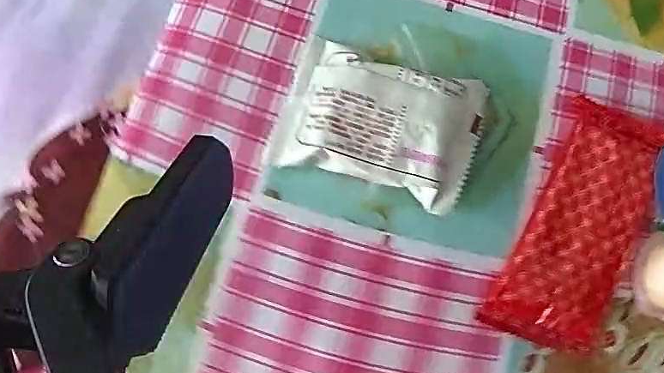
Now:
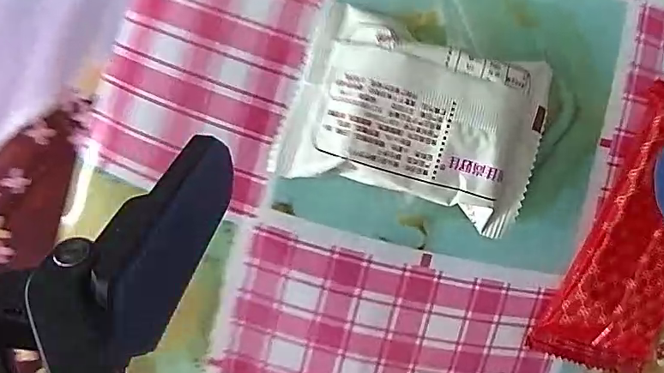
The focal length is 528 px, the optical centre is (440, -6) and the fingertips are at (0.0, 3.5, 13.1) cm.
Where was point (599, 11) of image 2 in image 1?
[527, 45]
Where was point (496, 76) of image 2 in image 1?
[437, 87]
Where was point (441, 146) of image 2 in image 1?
[394, 138]
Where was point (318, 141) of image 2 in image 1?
[300, 136]
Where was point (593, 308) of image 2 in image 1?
[534, 288]
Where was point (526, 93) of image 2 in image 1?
[462, 101]
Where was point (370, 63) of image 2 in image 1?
[341, 78]
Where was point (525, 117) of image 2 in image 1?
[462, 119]
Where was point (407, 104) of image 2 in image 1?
[367, 107]
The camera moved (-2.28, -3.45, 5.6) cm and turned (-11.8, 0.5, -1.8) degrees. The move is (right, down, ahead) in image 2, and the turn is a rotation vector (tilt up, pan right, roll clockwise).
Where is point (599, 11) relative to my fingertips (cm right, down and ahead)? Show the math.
Match in image 1: (527, 45)
Lens distortion: small
Corrected for the turn = (527, 45) rotated by (11.8, -0.5, 1.8) degrees = (522, -61)
Parallax in x = 522 − 599 = -77 px
Pixels from centre = 522 − 440 = 82 px
Depth = (focal length × move right − pixels from centre × move ahead) ÷ parallax = (528 × (-2.28) − 82 × 5.6) ÷ (-77) = (-1203.84 − 459.2) ÷ (-77) = -1663.04 ÷ (-77) = 21.6 cm
Right of the camera ≈ 6.7 cm
Down from the camera ≈ 0.7 cm
From the fingertips = (right, down, depth) − fingertips = (6.7, 0.7, 21.6) − (0.0, 3.5, 13.1) = (6.7, -2.8, 8.5) cm
Between the fingers? no
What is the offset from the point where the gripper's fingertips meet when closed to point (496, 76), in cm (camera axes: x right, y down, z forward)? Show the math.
Match in image 1: (437, 87)
Lens distortion: small
Corrected for the turn = (437, 87) rotated by (11.8, -0.5, 1.8) degrees = (431, -23)
Parallax in y = -23 − 76 = -99 px
Pixels from centre = -23 − (-6) = -17 px
Depth = (focal length × move down − pixels from centre × move ahead) ÷ parallax = (528 × (-3.45) − (-17) × 5.6) ÷ (-99) = (-1821.6 − (-95.2)) ÷ (-99) = -1726.4 ÷ (-99) = 17.4 cm
Right of the camera = (x − centre x) × depth ÷ focal length = (496 − 440) × 17.4 ÷ 528 = 1.8 cm
Down from the camera = (y − centre y) × depth ÷ focal length = (76 − (-6)) × 17.4 ÷ 528 = 2.7 cm
From the fingertips = (right, down, depth) − fingertips = (1.8, 2.7, 17.4) − (0.0, 3.5, 13.1) = (1.8, -0.8, 4.3) cm
Between the fingers? no
